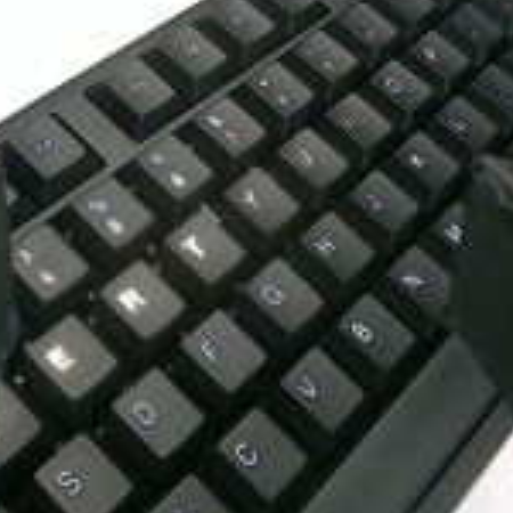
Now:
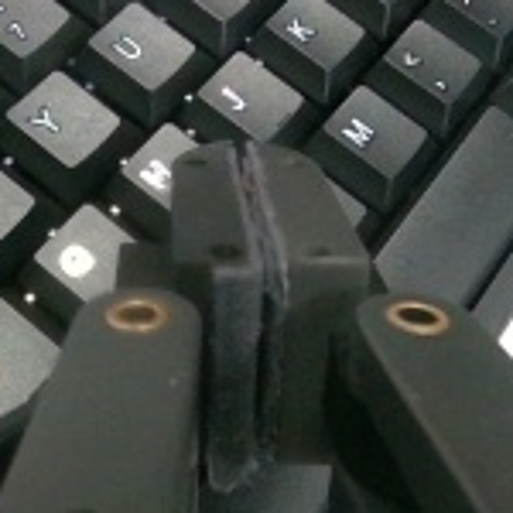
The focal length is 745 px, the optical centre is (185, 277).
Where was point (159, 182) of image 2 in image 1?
[324, 250]
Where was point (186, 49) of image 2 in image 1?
[342, 164]
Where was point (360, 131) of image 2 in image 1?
[457, 232]
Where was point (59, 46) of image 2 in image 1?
[258, 151]
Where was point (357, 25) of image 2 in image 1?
[455, 161]
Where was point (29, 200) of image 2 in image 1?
[241, 250]
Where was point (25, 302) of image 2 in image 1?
[233, 318]
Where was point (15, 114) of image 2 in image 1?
[231, 193]
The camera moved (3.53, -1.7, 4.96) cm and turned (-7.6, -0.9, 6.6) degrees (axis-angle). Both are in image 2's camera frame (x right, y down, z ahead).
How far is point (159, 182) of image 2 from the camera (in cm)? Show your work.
In image 1: (324, 250)
Lens distortion: small
Corrected for the turn = (324, 250) rotated by (7.6, 0.9, -6.6) degrees = (328, 133)
Parallax in x = 328 - 159 = 169 px
Pixels from centre = 328 - 185 = 143 px
Depth = (focal length * move right - pixels from centre * move ahead) / parallax = (745 * 3.53 - 143 * 4.96) / 169 = (2629.85 - 709.28) / 169 = 1920.57 / 169 = 11.4 cm
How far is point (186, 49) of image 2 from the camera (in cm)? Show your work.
In image 1: (342, 164)
Lens distortion: small
Corrected for the turn = (342, 164) rotated by (7.6, 0.9, -6.6) degrees = (339, 41)
Parallax in x = 339 - 186 = 153 px
Pixels from centre = 339 - 185 = 154 px
Depth = (focal length * move right - pixels from centre * move ahead) / parallax = (745 * 3.53 - 154 * 4.96) / 153 = (2629.85 - 763.84) / 153 = 1866.01 / 153 = 12.2 cm
